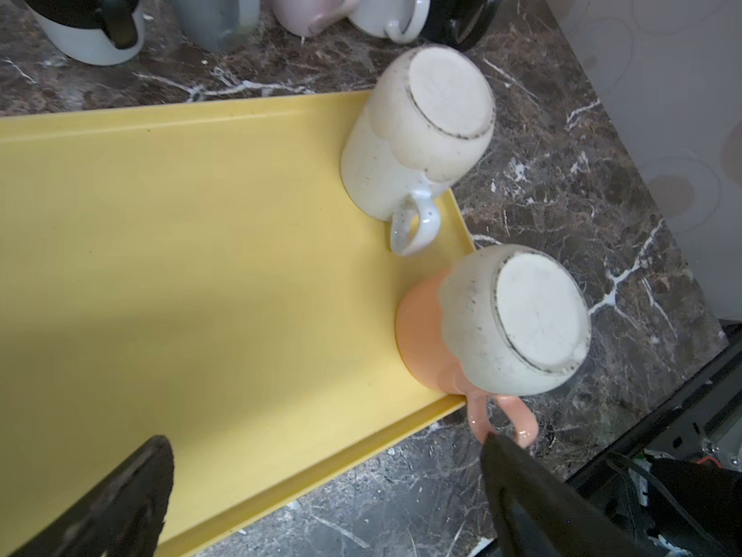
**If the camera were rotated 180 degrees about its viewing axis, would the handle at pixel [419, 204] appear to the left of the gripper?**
yes

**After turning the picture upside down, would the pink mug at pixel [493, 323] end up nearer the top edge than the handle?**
yes

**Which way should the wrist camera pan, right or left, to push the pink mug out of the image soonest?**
left

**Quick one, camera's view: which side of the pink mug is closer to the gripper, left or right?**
left

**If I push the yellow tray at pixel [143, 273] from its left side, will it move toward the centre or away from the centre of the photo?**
toward the centre

